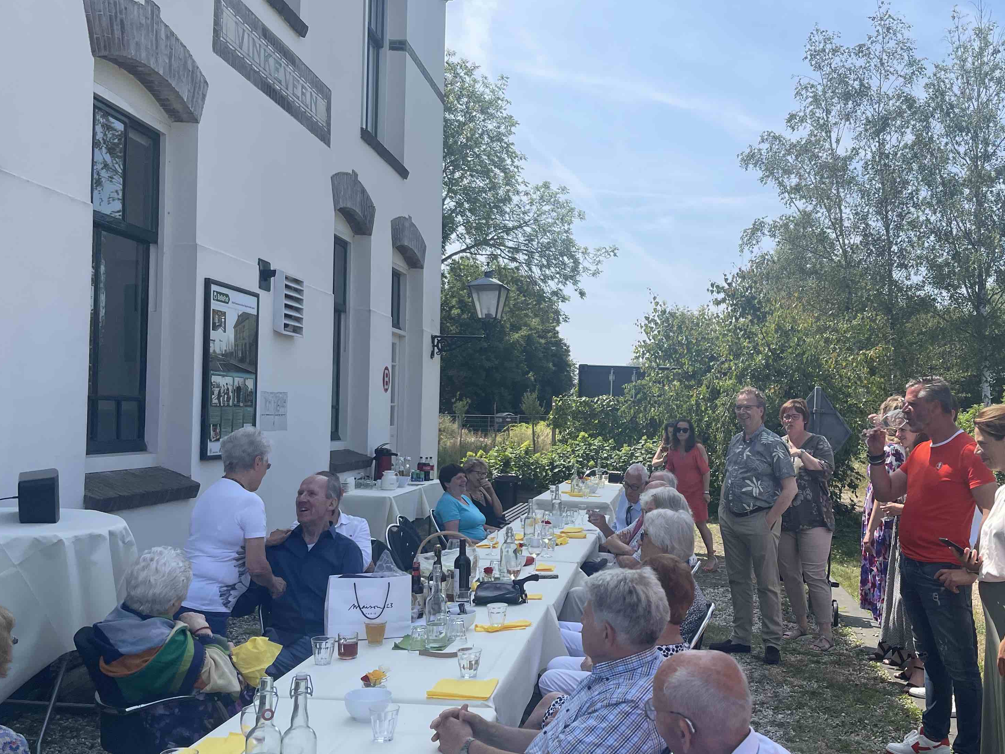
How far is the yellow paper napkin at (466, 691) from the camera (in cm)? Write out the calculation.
Opposite edges: (428, 689), (495, 689)
Actual span: about 23.2 cm
Span in the image = 495 - 428 = 67 px
Focal length: about 910 px
Distance from the camera = focal length * actual span / span in the image = 910 * 23.2 / 67 = 315.1 cm
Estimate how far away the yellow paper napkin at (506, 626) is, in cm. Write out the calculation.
Opposite edges: (474, 629), (532, 623)
Actual span: about 26.1 cm
Span in the image = sqrt((532 - 474)^2 + (629 - 623)^2) = 58 px
Distance from the camera = focal length * actual span / span in the image = 910 * 26.1 / 58 = 409.5 cm
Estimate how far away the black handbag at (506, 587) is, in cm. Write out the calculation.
Opposite edges: (476, 587), (540, 578)
Actual span: about 32.4 cm
Span in the image = sqrt((540 - 476)^2 + (587 - 578)^2) = 65 px
Distance from the camera = focal length * actual span / span in the image = 910 * 32.4 / 65 = 453.6 cm
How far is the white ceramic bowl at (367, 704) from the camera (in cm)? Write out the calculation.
Opposite edges: (343, 700), (391, 700)
Actual span: about 14.7 cm
Span in the image = 391 - 343 = 48 px
Distance from the camera = focal length * actual span / span in the image = 910 * 14.7 / 48 = 278.7 cm
